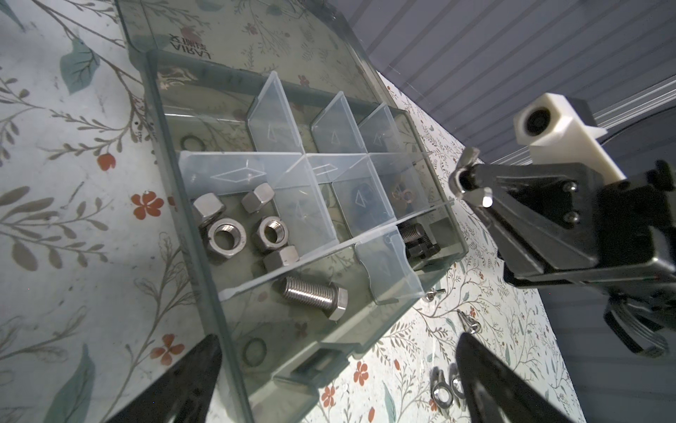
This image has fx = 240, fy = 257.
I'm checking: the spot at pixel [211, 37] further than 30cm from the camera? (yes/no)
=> No
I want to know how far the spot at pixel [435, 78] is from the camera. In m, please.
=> 0.500m
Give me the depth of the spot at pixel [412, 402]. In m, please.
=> 0.224m
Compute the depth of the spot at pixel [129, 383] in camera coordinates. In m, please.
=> 0.115m
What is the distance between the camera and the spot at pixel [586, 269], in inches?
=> 5.3in
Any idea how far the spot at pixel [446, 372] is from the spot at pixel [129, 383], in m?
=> 0.291m
